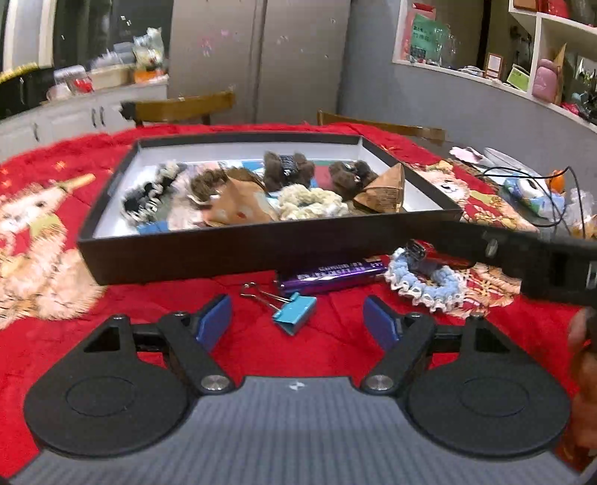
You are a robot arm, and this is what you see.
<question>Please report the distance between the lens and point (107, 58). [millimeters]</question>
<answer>About 1135 mm from the camera.</answer>
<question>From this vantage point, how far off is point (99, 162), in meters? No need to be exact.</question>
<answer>The camera is 0.34 m from point (99, 162).</answer>
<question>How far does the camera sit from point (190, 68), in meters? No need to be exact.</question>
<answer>1.08 m or so.</answer>
